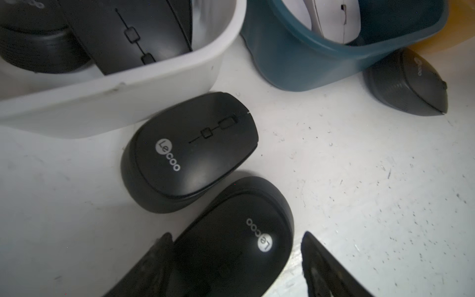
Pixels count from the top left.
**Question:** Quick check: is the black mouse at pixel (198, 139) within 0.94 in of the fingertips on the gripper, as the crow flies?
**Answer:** Nope

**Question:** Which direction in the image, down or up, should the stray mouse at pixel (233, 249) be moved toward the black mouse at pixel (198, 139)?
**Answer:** up

